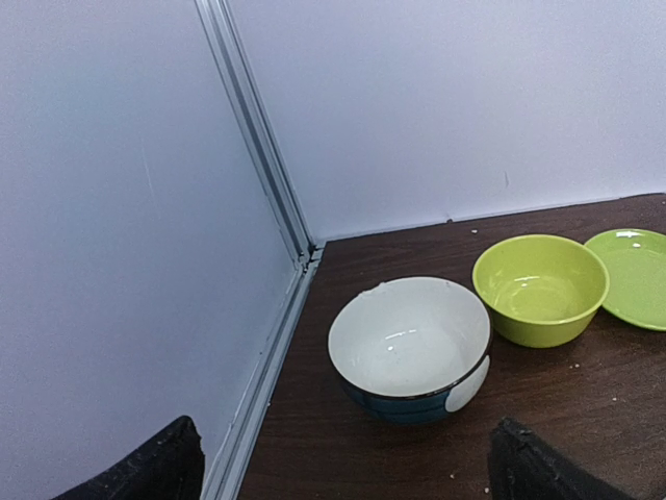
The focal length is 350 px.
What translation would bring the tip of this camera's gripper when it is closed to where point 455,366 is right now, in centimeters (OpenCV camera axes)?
(8.2, 2.4, 14.7)

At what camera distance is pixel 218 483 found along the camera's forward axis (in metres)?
0.226

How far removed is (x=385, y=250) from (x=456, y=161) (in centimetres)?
15.4

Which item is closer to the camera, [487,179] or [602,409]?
[602,409]

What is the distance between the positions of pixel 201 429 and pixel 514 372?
0.271 meters

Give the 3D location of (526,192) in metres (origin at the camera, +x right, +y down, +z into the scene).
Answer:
(0.258, -0.096, 0.439)

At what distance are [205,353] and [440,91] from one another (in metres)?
0.401

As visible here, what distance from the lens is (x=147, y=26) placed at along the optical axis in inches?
10.09

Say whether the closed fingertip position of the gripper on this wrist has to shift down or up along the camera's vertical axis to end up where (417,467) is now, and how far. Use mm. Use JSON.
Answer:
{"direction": "down", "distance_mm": 84}

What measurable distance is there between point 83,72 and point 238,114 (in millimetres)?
237

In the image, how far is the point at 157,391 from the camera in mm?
240

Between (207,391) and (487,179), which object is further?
(487,179)

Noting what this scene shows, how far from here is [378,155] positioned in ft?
1.491

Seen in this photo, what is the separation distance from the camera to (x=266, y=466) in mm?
230

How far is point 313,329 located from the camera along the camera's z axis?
0.352 m

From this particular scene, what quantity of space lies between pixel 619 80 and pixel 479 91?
209 millimetres

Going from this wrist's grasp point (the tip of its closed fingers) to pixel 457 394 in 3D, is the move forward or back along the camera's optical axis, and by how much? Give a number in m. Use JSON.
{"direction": "forward", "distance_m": 0.095}

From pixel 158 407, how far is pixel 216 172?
251 mm

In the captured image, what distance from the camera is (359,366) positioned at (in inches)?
9.96

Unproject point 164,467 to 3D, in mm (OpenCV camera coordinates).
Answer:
(-45, 53, 71)

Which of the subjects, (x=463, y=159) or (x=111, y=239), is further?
(x=463, y=159)

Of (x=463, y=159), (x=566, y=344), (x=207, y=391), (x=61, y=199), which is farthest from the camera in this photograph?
(x=463, y=159)

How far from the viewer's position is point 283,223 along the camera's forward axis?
0.501 metres

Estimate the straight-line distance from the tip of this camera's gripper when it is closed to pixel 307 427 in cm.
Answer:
18.0

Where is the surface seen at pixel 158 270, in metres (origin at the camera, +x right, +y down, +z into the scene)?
(-0.153, 0.008, 0.266)

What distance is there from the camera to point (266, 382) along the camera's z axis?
0.317 m

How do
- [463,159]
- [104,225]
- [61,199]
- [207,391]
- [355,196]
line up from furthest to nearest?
[355,196], [463,159], [207,391], [104,225], [61,199]
